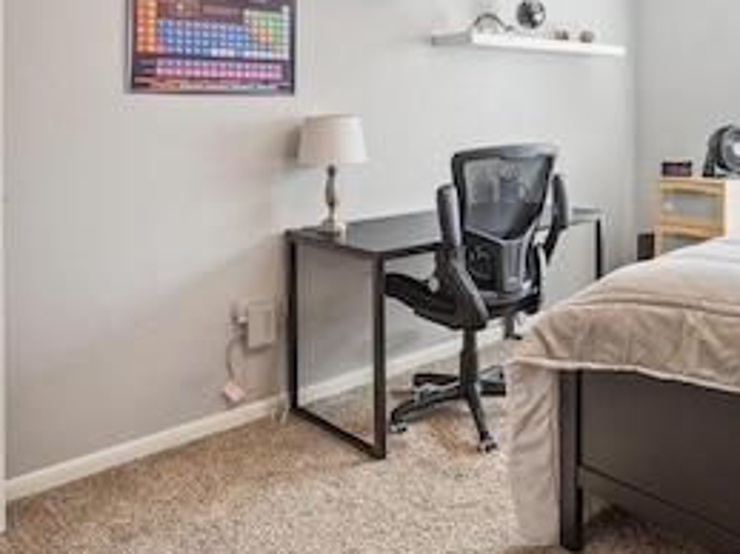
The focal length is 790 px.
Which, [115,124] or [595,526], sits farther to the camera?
[115,124]

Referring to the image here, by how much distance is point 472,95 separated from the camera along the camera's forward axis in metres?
3.85

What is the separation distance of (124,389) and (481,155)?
148cm

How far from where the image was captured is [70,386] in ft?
9.75

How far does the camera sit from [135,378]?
310 centimetres

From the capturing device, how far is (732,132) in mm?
3947

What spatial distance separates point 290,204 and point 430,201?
0.75 meters

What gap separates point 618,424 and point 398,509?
84 centimetres

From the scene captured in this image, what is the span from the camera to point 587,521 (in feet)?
7.61

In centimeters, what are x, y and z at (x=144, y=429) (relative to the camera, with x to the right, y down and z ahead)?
(-75, 52, 315)

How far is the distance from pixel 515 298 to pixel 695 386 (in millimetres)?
1279

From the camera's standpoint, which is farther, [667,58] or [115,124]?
[667,58]

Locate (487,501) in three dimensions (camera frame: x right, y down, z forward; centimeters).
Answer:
(39, 69, 257)

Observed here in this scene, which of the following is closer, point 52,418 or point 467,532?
point 467,532

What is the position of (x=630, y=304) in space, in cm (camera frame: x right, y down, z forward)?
(65, 7, 189)

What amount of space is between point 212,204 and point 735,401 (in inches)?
82.5

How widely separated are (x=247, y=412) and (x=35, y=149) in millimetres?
1251

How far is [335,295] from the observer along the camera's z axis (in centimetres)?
354

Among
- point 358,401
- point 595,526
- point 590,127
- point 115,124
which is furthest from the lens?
point 590,127

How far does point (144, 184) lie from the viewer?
9.88 ft

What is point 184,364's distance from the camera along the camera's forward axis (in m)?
3.20

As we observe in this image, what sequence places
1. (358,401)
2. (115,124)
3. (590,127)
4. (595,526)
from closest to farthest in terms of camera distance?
(595,526)
(115,124)
(358,401)
(590,127)

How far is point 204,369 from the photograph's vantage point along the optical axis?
325cm
